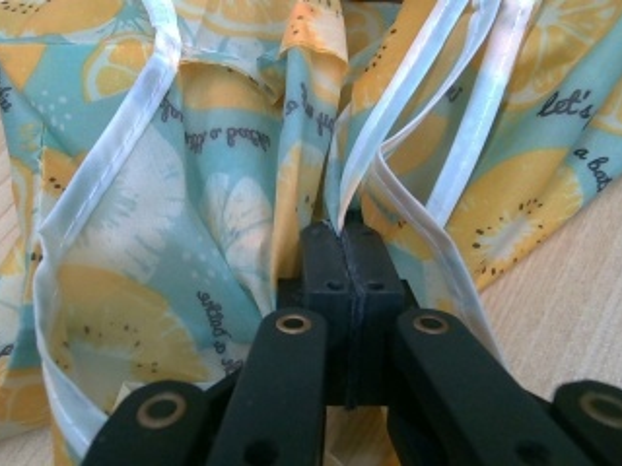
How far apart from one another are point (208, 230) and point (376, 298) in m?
0.041

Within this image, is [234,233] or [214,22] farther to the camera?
[214,22]

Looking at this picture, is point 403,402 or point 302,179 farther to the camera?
point 302,179

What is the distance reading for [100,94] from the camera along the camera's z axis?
0.102 m

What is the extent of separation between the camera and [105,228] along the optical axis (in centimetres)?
9.0

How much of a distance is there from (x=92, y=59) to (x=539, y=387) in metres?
0.139

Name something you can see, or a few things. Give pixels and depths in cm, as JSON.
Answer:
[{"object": "white-trimmed fabric", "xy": [203, 195], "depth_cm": 9.5}]

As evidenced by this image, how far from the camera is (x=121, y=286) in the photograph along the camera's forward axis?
0.293 feet

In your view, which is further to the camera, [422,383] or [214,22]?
[214,22]

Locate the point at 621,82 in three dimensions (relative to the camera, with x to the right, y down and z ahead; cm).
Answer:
(8.7, -4.3, 12.2)

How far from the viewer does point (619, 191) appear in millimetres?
122

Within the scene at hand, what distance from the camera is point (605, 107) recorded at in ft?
0.407

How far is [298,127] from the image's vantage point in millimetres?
95

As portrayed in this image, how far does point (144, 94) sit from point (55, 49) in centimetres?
3.4

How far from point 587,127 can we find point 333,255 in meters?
0.088

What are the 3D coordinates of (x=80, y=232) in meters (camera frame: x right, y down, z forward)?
(-0.051, 0.000, 0.090)

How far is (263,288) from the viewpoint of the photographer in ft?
0.297

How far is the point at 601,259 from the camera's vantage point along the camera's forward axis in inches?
4.55
